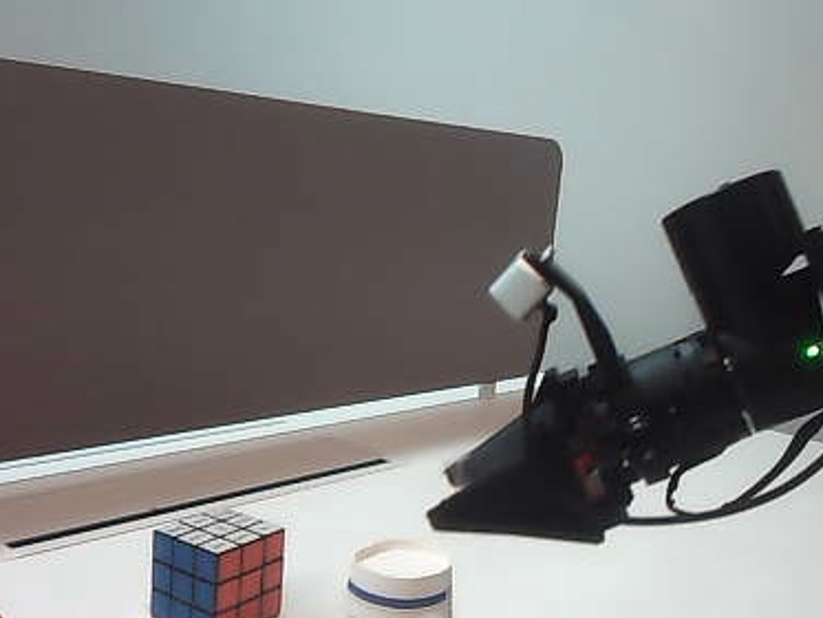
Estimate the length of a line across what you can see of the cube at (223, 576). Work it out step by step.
Real span: about 7.8 cm
Opposite edges: (151, 576), (281, 576)
Apparent span = 281 - 151 = 130 px
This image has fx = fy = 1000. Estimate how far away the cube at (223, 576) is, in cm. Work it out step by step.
Depth = focal length * real span / apparent span = 1000 * 7.8 / 130 = 60.0 cm
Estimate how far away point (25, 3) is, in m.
2.221
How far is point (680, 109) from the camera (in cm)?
148.4
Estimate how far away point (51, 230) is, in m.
0.814
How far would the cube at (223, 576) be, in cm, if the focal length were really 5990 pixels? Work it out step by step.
Depth = focal length * real span / apparent span = 5990 * 7.8 / 130 = 359.4 cm
